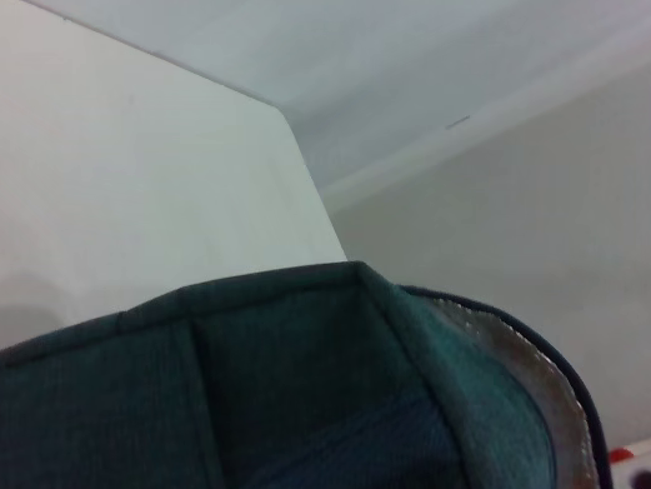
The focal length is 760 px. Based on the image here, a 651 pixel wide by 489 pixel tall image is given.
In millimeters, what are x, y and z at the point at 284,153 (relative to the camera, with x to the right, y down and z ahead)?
(-41, -91, 754)

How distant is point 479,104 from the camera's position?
1111 mm

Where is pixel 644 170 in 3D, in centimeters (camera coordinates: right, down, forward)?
(54.3, -12.7, 133.3)

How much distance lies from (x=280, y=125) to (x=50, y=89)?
0.37 metres

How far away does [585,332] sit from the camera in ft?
4.64

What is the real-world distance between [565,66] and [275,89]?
53.6 cm

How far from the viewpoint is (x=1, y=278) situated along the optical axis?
33.4 cm

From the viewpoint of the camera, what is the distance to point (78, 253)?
390mm

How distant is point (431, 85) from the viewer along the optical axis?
0.93m

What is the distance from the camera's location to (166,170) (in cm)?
51.1

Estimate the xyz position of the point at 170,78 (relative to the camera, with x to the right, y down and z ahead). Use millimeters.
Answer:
(-118, -127, 574)

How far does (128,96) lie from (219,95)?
159 millimetres

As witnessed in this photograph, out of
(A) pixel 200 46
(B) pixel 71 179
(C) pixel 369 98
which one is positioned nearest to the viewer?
(B) pixel 71 179

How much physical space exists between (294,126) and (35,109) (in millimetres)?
492

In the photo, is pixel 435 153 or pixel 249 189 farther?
pixel 435 153

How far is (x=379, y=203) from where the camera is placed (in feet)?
4.81

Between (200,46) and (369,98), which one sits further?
(369,98)

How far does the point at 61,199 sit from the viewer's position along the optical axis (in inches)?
15.55

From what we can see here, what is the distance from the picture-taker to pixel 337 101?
0.85 metres

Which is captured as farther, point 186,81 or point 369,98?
point 369,98

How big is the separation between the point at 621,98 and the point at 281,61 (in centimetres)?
84.1

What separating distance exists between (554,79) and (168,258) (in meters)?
0.84

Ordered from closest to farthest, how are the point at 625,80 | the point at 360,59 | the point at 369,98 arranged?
the point at 360,59, the point at 369,98, the point at 625,80
